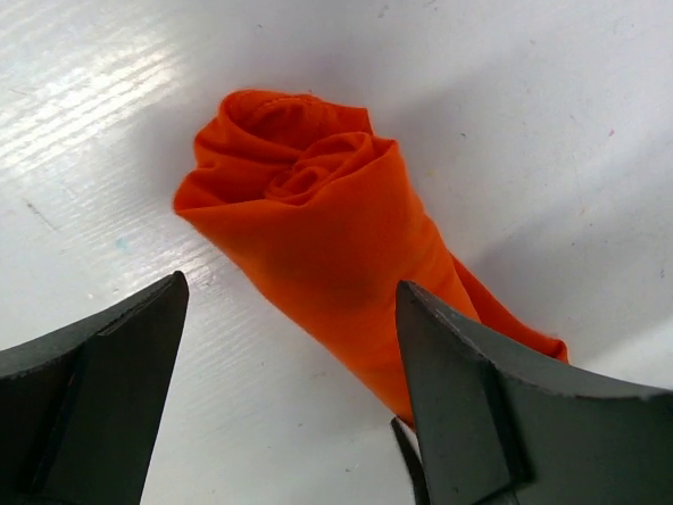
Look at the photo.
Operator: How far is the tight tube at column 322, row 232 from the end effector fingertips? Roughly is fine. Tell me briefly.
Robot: roughly 1 inch
